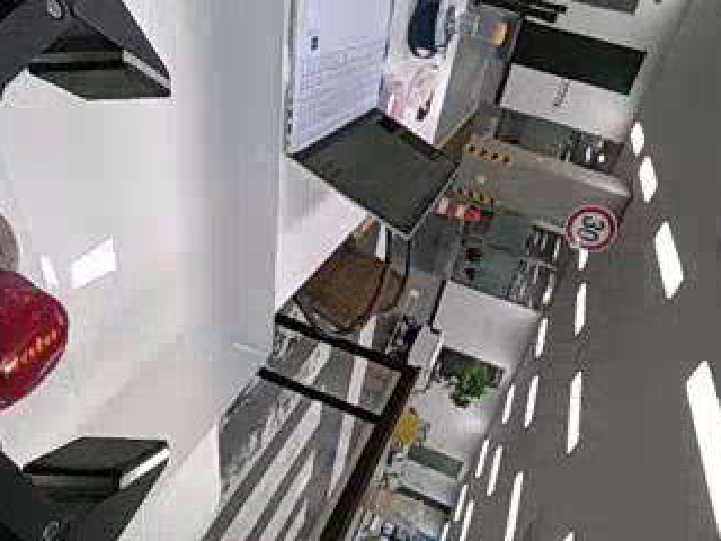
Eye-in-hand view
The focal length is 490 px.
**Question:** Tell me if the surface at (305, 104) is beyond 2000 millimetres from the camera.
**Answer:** no

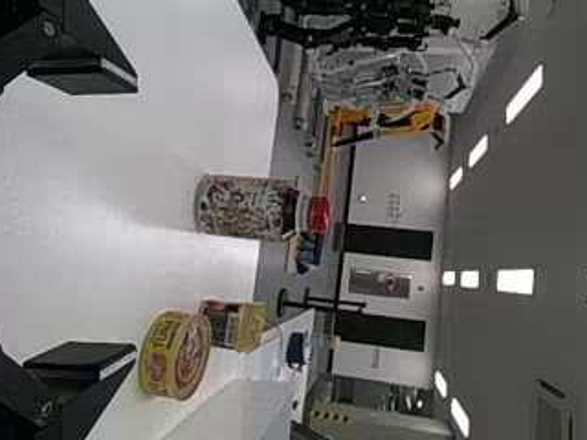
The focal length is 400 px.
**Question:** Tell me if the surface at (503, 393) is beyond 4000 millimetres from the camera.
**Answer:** yes

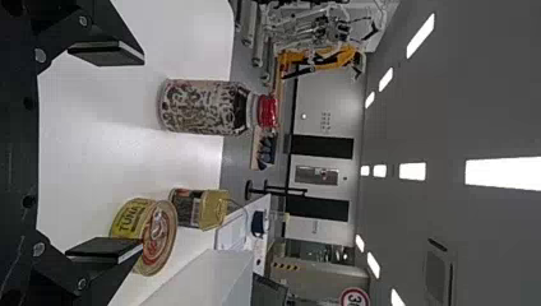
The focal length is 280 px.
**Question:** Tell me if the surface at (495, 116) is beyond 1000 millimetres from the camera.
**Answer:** yes

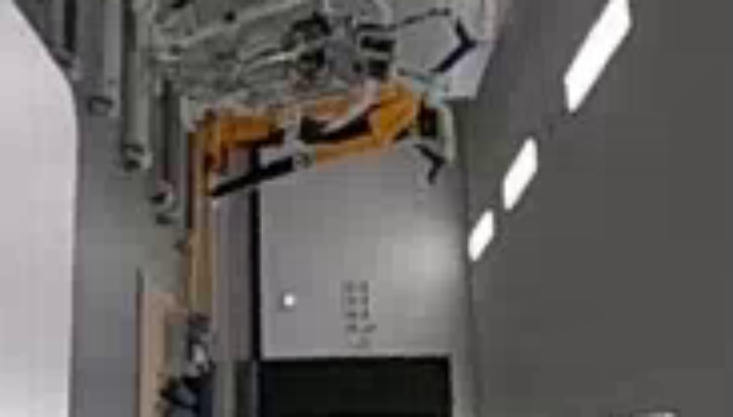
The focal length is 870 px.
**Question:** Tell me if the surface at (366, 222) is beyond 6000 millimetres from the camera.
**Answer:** yes

